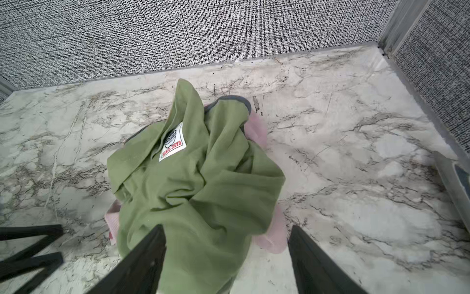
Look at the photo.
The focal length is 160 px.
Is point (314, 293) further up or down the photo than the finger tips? Down
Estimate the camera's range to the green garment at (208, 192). 15.0 centimeters
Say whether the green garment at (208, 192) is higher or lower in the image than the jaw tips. Higher
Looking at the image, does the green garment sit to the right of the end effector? No
